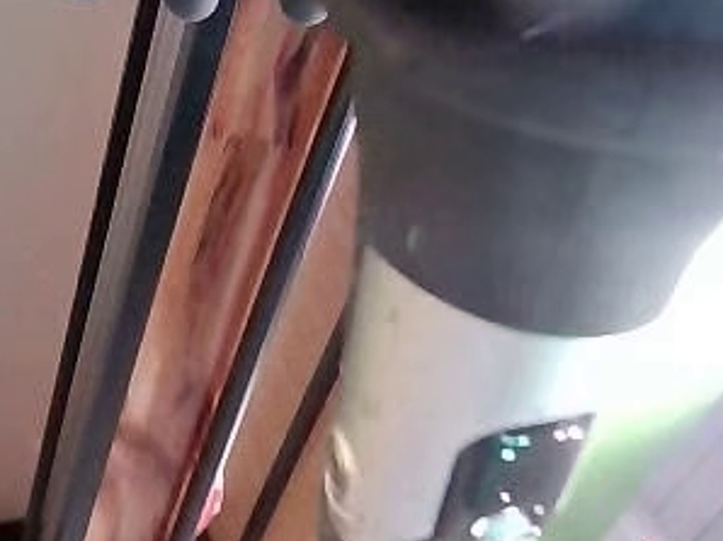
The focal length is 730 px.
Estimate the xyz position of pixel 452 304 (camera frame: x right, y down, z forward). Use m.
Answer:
(0.009, 0.003, 0.078)

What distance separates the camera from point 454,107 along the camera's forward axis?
0.209 feet

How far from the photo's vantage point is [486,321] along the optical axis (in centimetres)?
7.8

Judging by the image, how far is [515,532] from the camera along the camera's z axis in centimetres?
10.6

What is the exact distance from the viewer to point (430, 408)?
0.291 ft

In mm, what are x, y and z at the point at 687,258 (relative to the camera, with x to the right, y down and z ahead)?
(30, -1, 74)

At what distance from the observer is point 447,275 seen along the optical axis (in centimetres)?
7.6

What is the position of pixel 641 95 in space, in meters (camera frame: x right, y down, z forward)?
(0.021, -0.014, 0.058)

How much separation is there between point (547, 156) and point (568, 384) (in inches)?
1.14

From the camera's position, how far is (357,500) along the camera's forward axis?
10.2cm

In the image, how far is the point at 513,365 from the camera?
0.266ft

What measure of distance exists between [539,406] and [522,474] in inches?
0.55

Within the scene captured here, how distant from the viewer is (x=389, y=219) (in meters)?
0.077

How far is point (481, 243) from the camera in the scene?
0.237 ft
